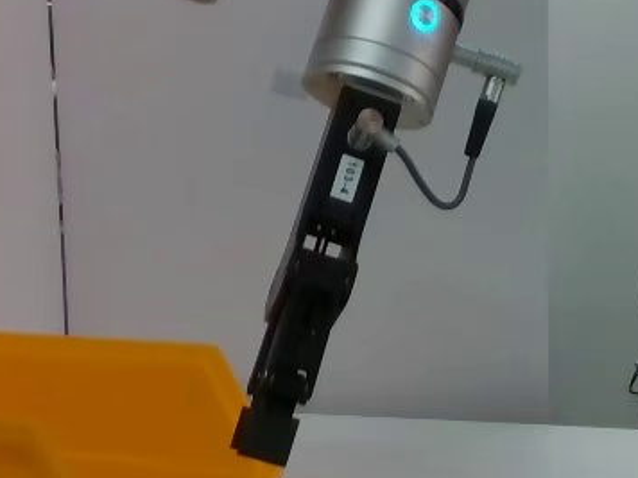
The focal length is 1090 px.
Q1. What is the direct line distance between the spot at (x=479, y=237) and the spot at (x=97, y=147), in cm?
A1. 31.6 cm

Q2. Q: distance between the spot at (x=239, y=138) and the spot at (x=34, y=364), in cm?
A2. 33.3 cm

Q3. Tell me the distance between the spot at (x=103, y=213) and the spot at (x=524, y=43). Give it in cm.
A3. 36.3 cm

